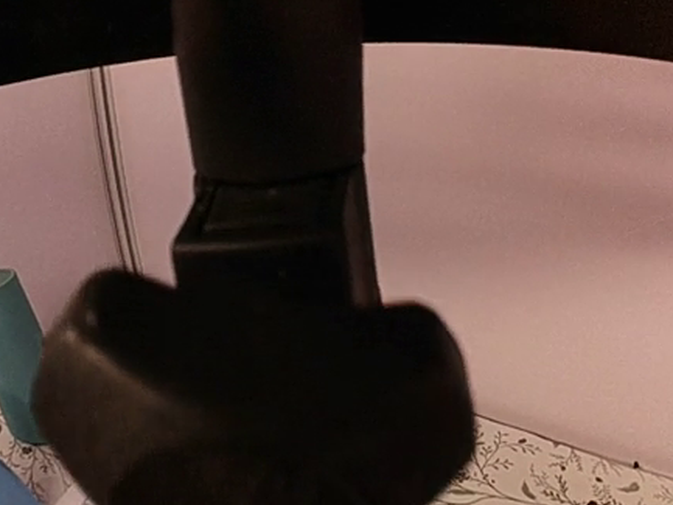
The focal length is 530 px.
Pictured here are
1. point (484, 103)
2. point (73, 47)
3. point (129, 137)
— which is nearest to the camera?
point (73, 47)

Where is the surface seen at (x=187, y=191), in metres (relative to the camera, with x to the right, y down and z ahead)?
(-0.233, -0.095, 0.803)

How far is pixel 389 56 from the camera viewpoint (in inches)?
20.74

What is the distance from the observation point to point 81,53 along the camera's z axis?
112 mm

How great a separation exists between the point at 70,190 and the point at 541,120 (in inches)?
29.55

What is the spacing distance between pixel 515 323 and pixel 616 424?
170mm

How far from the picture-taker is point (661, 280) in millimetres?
441

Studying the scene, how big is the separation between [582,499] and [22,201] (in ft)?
2.927

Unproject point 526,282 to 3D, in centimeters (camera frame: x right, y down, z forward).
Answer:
(19.8, 3.0, 53.0)

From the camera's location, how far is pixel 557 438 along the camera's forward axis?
0.569m

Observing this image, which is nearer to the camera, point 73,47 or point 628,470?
point 73,47

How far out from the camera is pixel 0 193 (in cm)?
72.6

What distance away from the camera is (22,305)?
21.30 inches

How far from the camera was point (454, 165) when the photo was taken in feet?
1.743

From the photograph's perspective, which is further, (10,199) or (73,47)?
(10,199)

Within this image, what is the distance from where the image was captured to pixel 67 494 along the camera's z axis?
1.628 ft

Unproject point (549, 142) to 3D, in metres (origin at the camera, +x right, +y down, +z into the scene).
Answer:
(0.199, -0.105, 0.463)

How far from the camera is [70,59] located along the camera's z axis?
11.3 cm

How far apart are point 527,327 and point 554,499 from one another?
7.49 inches

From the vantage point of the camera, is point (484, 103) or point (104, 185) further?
point (104, 185)

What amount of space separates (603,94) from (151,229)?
2.457 ft

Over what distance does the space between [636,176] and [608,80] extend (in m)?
0.091

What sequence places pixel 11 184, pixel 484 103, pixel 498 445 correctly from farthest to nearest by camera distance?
pixel 11 184 > pixel 498 445 > pixel 484 103
